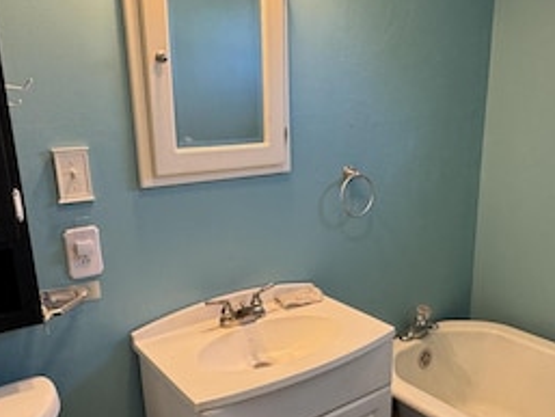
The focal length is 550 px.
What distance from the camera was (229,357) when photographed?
1.65 metres

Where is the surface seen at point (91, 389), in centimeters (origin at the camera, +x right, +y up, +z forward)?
(-51, -52, 155)

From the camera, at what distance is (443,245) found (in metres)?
2.34

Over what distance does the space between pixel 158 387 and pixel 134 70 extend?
0.85 metres

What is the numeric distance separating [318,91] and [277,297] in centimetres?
69

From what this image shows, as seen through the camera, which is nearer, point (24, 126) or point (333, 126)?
point (24, 126)

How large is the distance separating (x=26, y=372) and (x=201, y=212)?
63 centimetres

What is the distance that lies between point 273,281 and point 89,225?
635mm

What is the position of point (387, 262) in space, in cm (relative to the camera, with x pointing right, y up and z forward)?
(45, -22, 216)

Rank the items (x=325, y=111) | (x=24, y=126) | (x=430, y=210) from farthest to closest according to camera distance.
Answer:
(x=430, y=210) > (x=325, y=111) > (x=24, y=126)

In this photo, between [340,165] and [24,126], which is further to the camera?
[340,165]

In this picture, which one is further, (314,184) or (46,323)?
(314,184)

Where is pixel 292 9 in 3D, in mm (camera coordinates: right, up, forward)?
(55, 593, 1724)

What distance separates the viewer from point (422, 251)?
2268 millimetres

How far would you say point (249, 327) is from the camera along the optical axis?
66.8 inches

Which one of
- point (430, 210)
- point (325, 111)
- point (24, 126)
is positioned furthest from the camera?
point (430, 210)

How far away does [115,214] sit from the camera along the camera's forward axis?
153cm

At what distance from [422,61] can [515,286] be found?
1.04 metres

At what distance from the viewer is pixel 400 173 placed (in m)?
2.11

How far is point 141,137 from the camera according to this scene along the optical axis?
152 centimetres

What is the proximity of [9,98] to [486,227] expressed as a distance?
1911mm

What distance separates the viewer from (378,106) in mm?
1992

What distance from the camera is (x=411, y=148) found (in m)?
2.12
